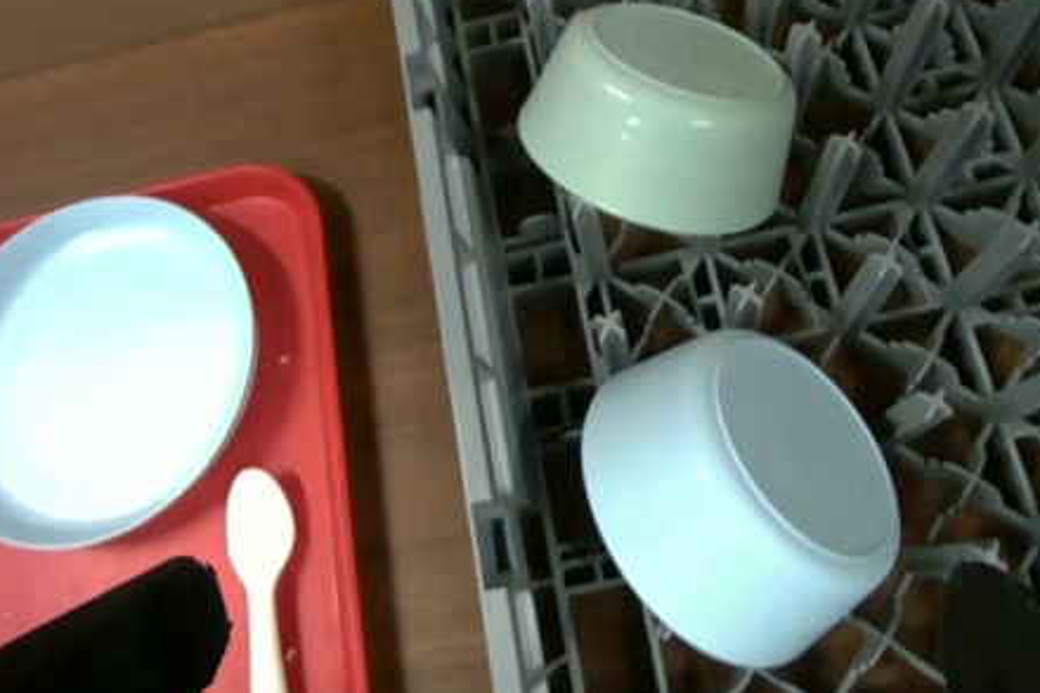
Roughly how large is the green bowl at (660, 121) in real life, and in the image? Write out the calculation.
Real span ~ 10.3 cm
Edges: (541, 77), (785, 159)
Apparent span = sqrt((785 - 541)**2 + (159 - 77)**2) = 257 px
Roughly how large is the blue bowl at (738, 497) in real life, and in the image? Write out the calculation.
Real span ~ 10.3 cm
Edges: (650, 360), (829, 627)
Apparent span = sqrt((829 - 650)**2 + (627 - 360)**2) = 321 px
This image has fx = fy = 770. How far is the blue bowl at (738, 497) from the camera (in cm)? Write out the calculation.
Distance from the camera = focal length * real span / apparent span = 770 * 10.3 / 321 = 24.7 cm
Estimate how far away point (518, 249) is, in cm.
38.5
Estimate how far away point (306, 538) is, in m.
0.37
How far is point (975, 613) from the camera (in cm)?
8.7
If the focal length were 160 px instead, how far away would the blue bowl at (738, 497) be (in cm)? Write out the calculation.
Distance from the camera = focal length * real span / apparent span = 160 * 10.3 / 321 = 5.1 cm
